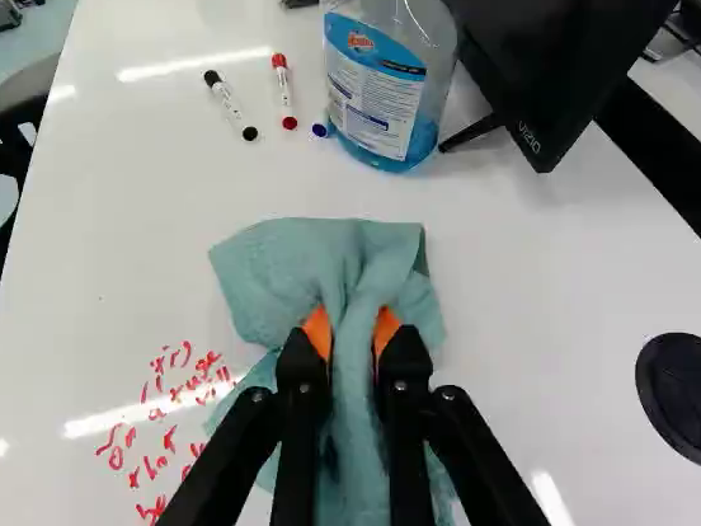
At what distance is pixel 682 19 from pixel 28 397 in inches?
32.51

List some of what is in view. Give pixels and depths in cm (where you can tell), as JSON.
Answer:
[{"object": "bottle", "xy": [433, 62], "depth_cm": 20.8}, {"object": "markers", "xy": [230, 106], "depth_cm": 33.2}, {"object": "table", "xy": [123, 242], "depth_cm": 27.1}, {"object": "green towel", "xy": [281, 273]}]

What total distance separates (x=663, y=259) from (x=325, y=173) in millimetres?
305

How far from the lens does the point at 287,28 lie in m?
0.423

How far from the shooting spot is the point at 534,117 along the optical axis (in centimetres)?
23.5

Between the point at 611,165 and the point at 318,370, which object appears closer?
the point at 318,370

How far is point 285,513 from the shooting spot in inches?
3.28

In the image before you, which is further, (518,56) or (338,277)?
(518,56)

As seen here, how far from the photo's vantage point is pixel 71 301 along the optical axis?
24.6 centimetres

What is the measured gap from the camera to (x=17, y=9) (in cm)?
203.4

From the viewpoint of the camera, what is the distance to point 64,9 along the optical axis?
2.045 meters

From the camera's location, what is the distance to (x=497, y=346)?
0.223m

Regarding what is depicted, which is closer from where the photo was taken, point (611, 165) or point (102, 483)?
point (102, 483)

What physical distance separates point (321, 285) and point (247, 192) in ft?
0.574

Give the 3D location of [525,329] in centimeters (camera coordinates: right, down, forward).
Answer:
(13.2, 5.1, 22.9)

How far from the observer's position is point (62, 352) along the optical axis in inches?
8.97

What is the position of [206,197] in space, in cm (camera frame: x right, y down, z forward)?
(-13.8, -6.3, 29.1)

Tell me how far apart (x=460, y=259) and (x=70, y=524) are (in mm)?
323
